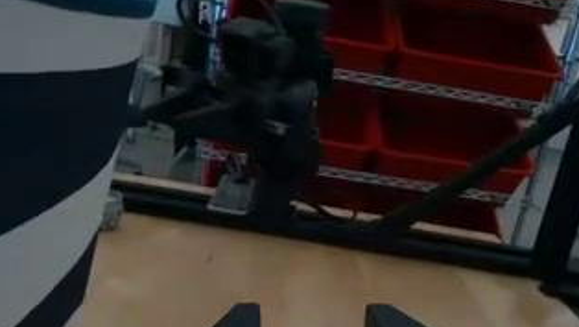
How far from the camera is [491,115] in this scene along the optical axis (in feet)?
7.577

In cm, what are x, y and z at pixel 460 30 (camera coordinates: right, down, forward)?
(58.1, -44.9, 213.2)

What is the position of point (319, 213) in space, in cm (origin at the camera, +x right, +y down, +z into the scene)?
(4.0, 6.7, 80.1)

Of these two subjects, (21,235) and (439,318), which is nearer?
(21,235)

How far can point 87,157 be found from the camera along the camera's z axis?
1.058 ft

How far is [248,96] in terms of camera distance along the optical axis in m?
0.575

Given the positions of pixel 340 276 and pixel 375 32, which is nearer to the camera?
pixel 340 276

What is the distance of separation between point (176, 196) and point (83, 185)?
0.469m

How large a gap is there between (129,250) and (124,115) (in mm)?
271

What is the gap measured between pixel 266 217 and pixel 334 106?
160.6 centimetres

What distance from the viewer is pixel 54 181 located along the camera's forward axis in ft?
0.919

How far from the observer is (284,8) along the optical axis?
2.088ft

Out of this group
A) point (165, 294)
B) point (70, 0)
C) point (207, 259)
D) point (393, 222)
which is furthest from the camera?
point (393, 222)

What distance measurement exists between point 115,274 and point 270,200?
0.804ft

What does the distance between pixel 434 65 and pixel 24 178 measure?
200.9 cm

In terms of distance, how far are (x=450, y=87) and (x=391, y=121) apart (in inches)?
10.26

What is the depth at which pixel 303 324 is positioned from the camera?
530 millimetres

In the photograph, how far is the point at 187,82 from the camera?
0.602 metres

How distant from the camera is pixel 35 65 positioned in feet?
0.710

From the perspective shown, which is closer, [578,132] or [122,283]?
[122,283]

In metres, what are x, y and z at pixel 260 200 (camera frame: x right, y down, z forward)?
(-0.037, 0.047, 0.753)

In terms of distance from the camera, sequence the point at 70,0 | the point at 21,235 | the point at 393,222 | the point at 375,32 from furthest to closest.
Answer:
the point at 375,32 > the point at 393,222 > the point at 21,235 > the point at 70,0

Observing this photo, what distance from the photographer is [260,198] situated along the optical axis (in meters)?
0.753
